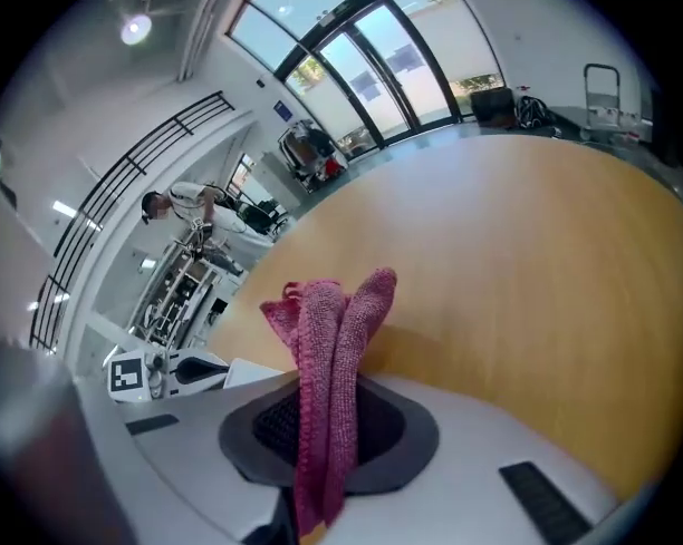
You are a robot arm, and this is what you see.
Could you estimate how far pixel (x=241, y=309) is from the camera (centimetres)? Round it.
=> 38 cm
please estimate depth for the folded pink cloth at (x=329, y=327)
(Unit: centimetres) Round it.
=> 9 cm
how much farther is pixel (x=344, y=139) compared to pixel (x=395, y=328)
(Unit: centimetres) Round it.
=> 302 cm
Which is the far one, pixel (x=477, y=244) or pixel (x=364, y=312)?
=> pixel (x=477, y=244)
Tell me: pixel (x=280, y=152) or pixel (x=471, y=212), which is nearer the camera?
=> pixel (x=471, y=212)
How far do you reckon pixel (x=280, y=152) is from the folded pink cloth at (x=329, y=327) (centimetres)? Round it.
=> 457 cm
